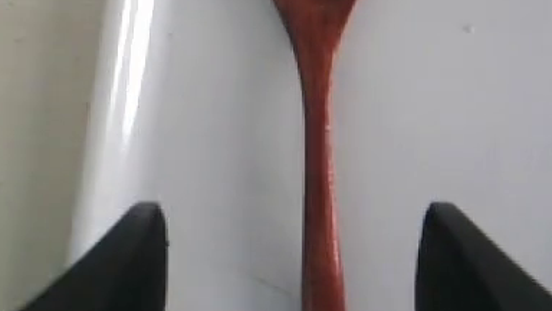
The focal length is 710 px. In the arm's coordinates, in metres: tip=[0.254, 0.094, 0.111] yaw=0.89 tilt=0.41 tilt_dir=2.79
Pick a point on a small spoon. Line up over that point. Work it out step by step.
Small spoon: pixel (319, 117)
Spot straight below the gripper: (340, 176)
Error right in the picture ≈ -0.007 m
Error up in the picture ≈ 0.020 m
Picture right, in the arm's axes = (cos(yaw), sin(yaw)) = (cos(0.89), sin(0.89)) = (0.629, 0.777)
Picture up, in the arm's axes = (-sin(yaw), cos(yaw)) = (-0.777, 0.629)
Move = error right × picture right + error up × picture up = -0.007 × (0.629, 0.777) + 0.020 × (-0.777, 0.629) = (-0.020, 0.007) m
Target = tip + move = (0.254, 0.094) + (-0.020, 0.007) = (0.234, 0.101) m
Length of the move = √((-0.020)² + 0.007²) = 0.021 m
Lined up to begin with (within 0.02 m)? 0.021 ≥ 0.02, so no
